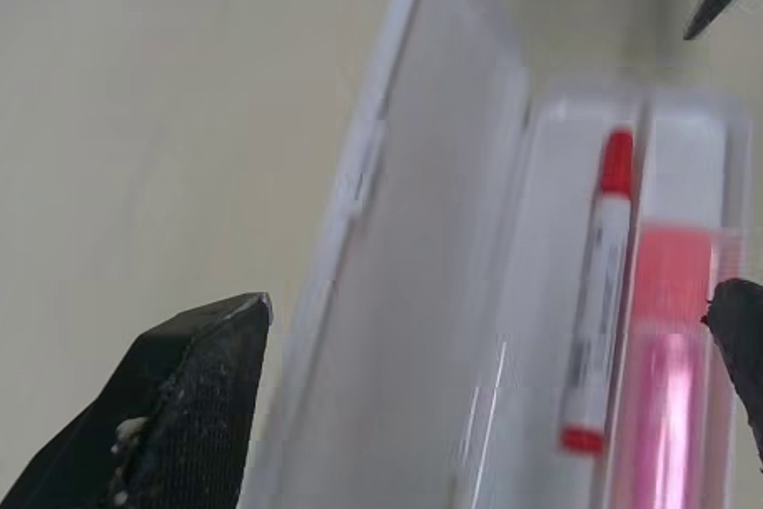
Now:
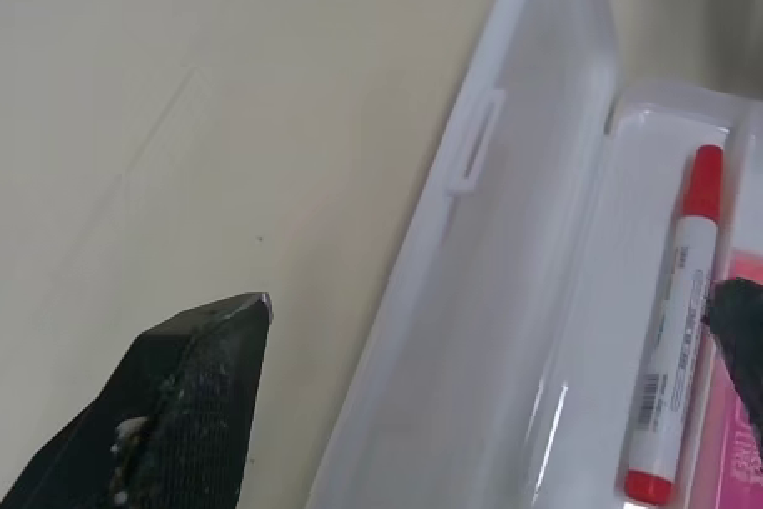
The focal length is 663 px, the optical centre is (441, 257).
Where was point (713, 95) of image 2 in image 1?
[622, 82]
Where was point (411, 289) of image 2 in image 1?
[318, 298]
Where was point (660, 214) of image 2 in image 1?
[581, 196]
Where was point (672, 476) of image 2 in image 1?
[601, 427]
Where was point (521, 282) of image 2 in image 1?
[453, 275]
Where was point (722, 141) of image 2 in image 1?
[633, 122]
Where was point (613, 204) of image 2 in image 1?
[538, 193]
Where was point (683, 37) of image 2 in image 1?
[593, 30]
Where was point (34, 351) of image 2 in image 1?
[56, 383]
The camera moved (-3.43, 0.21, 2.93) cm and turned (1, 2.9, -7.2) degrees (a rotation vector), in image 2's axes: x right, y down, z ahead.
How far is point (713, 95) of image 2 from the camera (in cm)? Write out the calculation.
Same point in image 1: (622, 82)
Lens distortion: small
With the camera's turn undone = (622, 82) rotated by (-1, -2.9, 7.2) degrees = (605, 118)
Disparity in x = 605 - 713 = -108 px
Pixels from centre = 605 - 441 = 164 px
Depth = (focal length · move right - pixels from centre · move ahead) / disparity = (663 · (-3.43) - 164 · 2.93) / (-108) = (-2274.09 - 480.52) / (-108) = -2754.61 / (-108) = 25.5 cm
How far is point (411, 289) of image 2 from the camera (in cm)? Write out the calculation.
Same point in image 1: (318, 298)
Lens distortion: small
With the camera's turn undone = (318, 298) rotated by (-1, -2.9, 7.2) degrees = (278, 292)
Disparity in x = 278 - 411 = -133 px
Pixels from centre = 278 - 441 = -163 px
Depth = (focal length · move right - pixels from centre · move ahead) / disparity = (663 · (-3.43) - (-163) · 2.93) / (-133) = (-2274.09 - (-477.59)) / (-133) = -1796.5 / (-133) = 13.5 cm
